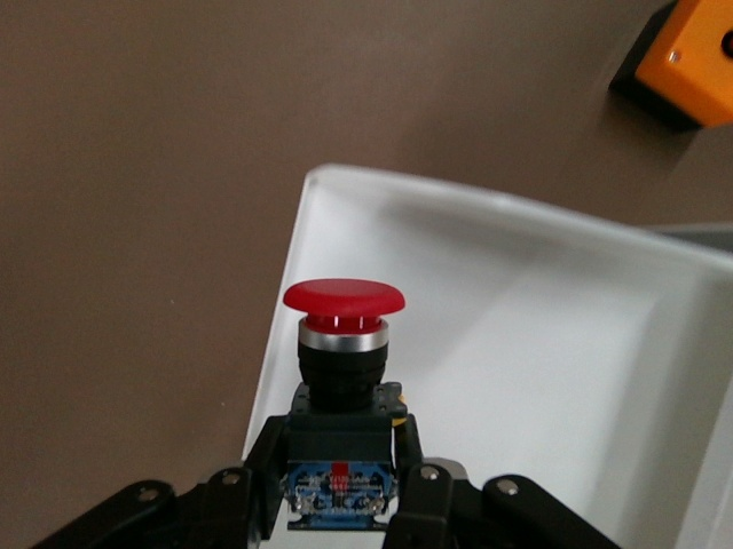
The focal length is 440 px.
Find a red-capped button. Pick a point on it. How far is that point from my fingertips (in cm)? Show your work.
Where the fingertips would meet: at (339, 437), depth ≈ 16.4 cm
Red-capped button: at (341, 305), depth ≈ 13.0 cm
Ahead = object depth − fingertip depth = 13.0 − 16.4 = -3.4 cm
Right of the fingertips ≈ 0.3 cm
Down from the fingertips ≈ -5.1 cm
Total distance = √(ahead² + right² + down²) = √((-3.4)² + 0.3² + (-5.1)²) = 6.1 cm
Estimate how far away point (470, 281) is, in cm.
22.1
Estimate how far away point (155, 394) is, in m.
0.367
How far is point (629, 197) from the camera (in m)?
0.380
